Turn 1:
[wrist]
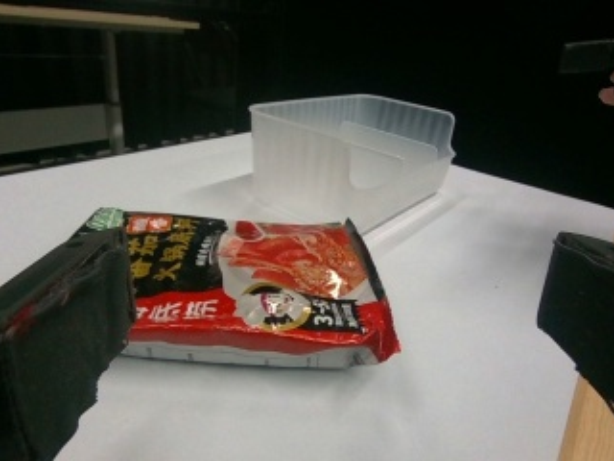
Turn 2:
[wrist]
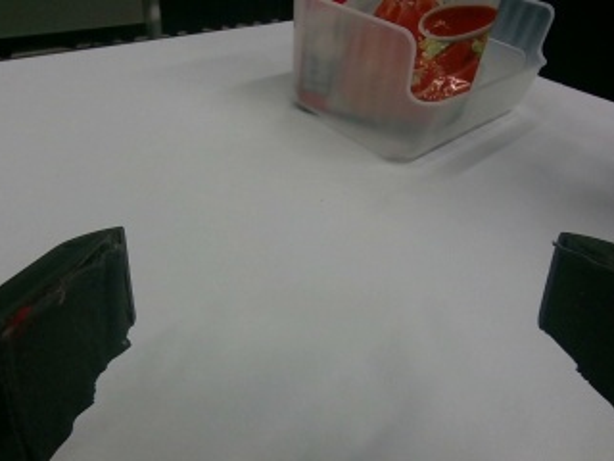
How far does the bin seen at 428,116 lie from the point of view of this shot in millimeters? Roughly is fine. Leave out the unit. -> 287
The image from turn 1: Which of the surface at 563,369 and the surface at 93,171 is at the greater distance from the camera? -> surface at 93,171
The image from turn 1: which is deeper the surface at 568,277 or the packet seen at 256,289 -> packet seen at 256,289
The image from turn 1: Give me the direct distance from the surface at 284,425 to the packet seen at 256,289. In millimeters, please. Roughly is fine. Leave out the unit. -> 71
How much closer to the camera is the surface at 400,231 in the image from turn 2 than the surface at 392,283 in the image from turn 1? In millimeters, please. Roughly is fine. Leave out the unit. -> 69
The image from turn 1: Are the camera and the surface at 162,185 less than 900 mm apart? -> yes
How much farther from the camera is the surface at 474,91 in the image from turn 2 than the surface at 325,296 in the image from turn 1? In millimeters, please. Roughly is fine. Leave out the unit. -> 71
